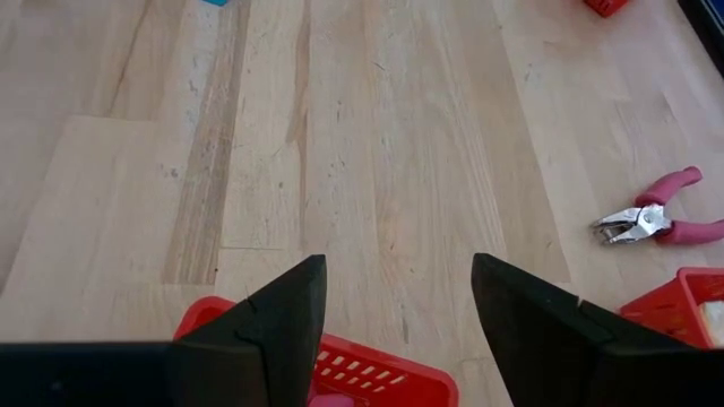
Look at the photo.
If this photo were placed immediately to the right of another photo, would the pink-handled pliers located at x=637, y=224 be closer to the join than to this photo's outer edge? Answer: no
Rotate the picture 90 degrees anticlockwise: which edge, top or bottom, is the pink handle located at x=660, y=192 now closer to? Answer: top
